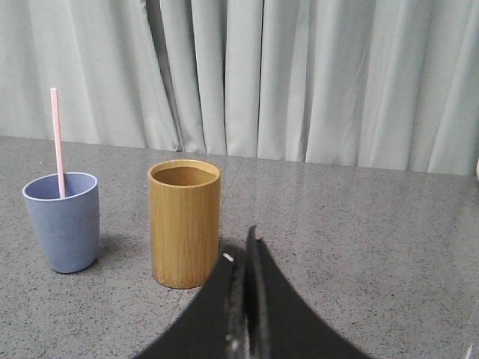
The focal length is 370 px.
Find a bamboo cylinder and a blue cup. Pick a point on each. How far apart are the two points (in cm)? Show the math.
Bamboo cylinder: pixel (178, 241), depth ≈ 40.2 cm
Blue cup: pixel (65, 224), depth ≈ 41.1 cm
Offset across the image ≈ 12.7 cm
Depth offset = 41.1 - 40.2 = 0.9 cm
Distance = √(offset across the image² + depth offset²) = √(12.7² + 0.9²) = 12.7 cm
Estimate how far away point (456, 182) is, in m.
0.743
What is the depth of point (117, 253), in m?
0.487
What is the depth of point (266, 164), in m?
0.800
